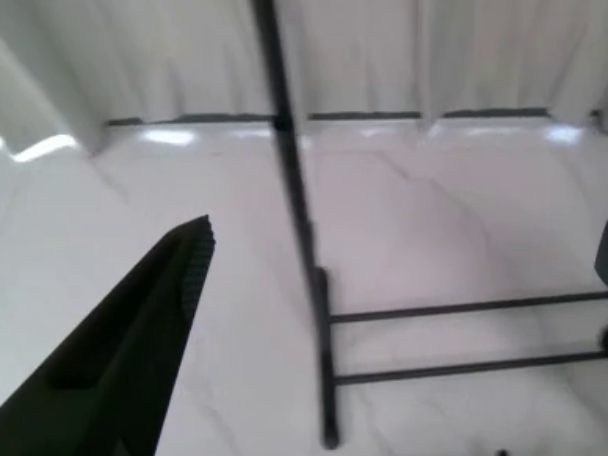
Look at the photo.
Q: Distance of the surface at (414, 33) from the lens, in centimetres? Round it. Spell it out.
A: one hundred twenty-five centimetres
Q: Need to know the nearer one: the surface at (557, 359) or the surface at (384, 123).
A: the surface at (557, 359)
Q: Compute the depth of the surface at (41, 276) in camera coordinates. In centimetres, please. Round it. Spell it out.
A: one hundred twenty-nine centimetres
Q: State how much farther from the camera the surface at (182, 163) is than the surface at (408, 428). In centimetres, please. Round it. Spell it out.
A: forty-one centimetres
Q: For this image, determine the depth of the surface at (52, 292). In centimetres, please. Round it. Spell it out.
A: one hundred twenty-seven centimetres
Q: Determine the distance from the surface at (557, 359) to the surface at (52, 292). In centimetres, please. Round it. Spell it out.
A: one hundred seventeen centimetres
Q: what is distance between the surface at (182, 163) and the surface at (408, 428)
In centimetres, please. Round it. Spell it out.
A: ninety centimetres
